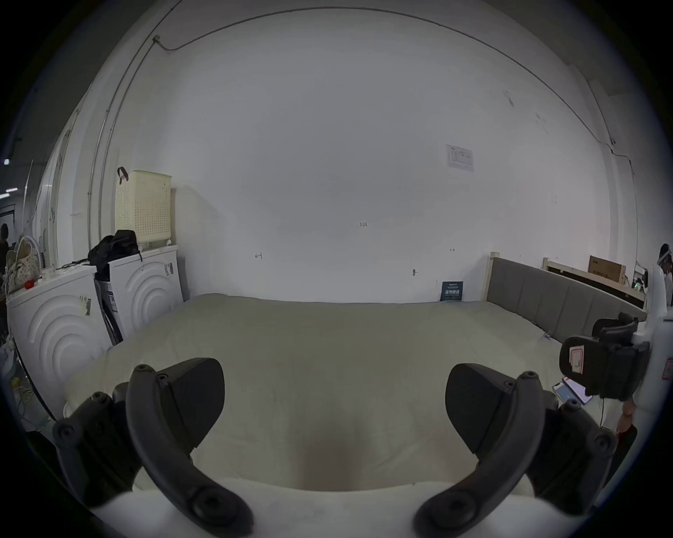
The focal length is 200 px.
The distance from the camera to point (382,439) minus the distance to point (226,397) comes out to -0.083 m.
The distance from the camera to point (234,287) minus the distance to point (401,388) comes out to 0.731 m.
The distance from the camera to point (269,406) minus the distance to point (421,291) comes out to -0.811 m.
